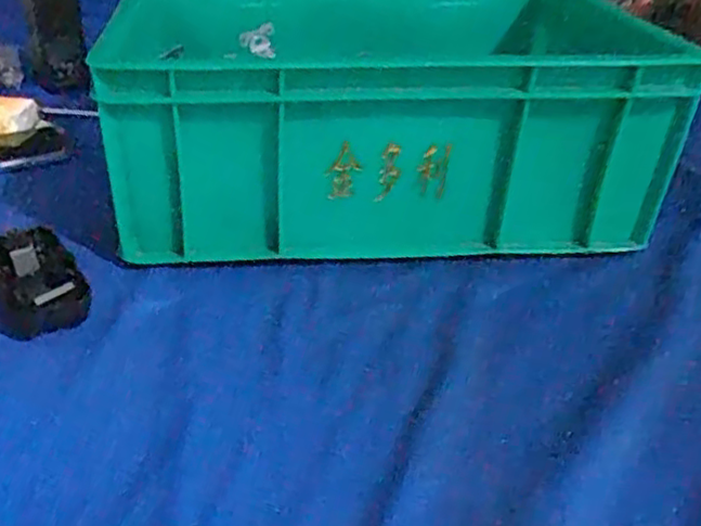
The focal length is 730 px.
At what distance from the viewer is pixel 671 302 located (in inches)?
21.52

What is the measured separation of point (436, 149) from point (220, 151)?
0.14 meters

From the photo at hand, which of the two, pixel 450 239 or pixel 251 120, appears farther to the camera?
pixel 450 239

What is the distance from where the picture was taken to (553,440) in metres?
0.52

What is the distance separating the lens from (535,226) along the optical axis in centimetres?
54.6

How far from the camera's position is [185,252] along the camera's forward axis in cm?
52.2

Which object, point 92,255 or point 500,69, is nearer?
point 500,69

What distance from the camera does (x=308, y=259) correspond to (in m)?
0.54

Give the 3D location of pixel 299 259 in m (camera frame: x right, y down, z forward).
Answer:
(-0.038, -0.002, 0.534)

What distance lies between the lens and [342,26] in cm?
70.4

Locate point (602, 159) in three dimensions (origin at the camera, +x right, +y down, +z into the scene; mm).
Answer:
(173, -70, 525)

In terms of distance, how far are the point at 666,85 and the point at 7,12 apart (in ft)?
4.04

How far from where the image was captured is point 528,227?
0.55m

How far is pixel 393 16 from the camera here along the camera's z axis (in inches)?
27.73

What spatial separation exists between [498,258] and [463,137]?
0.341 feet

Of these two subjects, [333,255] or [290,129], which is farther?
[333,255]

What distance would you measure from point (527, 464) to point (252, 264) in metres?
0.24

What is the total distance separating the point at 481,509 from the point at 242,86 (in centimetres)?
33.4

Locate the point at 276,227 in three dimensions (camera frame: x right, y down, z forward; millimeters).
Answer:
(-54, -26, 524)

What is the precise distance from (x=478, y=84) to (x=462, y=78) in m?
0.01

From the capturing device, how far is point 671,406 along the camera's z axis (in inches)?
20.18
